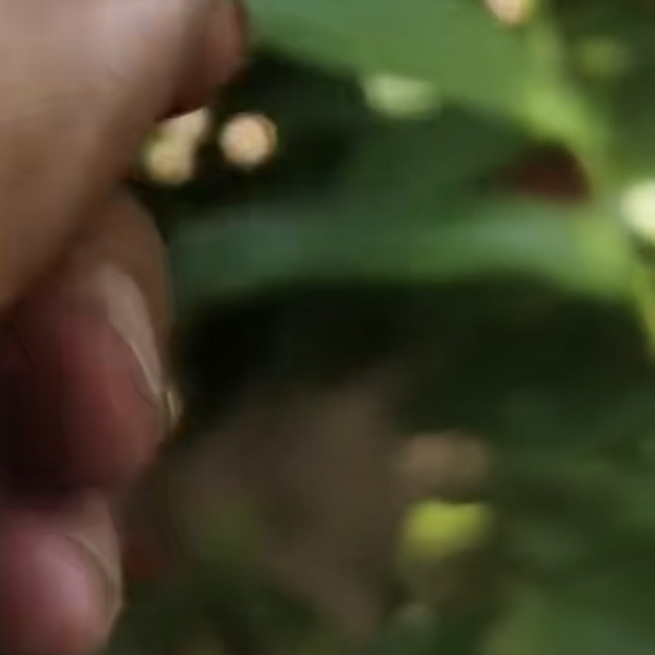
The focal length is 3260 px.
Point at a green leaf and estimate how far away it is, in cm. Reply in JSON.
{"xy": [395, 248], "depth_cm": 50.1}
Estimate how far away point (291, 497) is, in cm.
59.3
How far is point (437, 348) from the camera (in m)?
0.553
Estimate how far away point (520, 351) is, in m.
0.534
